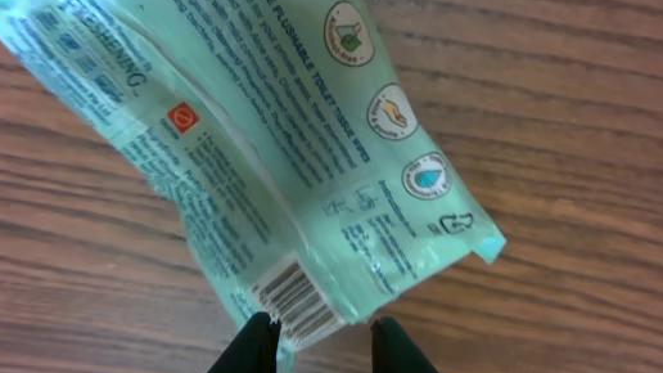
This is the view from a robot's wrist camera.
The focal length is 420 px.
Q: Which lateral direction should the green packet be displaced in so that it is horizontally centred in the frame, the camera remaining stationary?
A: right
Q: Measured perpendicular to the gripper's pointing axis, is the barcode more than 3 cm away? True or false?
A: false
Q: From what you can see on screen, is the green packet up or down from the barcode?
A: up
